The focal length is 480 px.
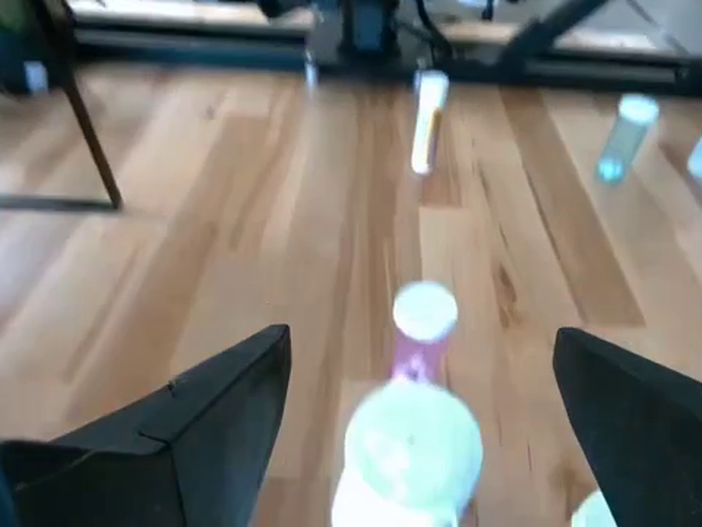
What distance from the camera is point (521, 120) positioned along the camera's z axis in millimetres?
429

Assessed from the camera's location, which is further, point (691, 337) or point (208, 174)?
point (208, 174)

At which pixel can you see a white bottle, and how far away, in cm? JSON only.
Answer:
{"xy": [408, 448], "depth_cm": 12.5}

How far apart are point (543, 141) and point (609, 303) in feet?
0.610

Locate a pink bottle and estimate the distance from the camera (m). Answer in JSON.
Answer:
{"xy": [421, 330], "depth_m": 0.192}

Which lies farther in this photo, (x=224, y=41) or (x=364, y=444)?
(x=224, y=41)

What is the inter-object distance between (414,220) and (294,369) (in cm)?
13.9

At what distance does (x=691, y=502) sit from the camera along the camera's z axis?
6.3cm

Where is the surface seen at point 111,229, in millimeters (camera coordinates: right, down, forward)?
(-155, -22, 321)

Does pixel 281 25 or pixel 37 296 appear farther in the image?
pixel 281 25

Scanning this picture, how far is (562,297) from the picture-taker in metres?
0.279

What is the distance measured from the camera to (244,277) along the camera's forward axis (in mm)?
291

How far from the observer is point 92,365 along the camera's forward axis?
0.249m

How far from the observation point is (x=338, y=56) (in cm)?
46.4

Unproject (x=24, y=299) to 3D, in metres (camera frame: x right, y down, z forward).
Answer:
(-0.183, 0.020, 0.280)

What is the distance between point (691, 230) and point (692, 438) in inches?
12.96

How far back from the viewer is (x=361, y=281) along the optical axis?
11.35 inches

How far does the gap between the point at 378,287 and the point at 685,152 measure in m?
0.319

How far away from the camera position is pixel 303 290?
284 millimetres
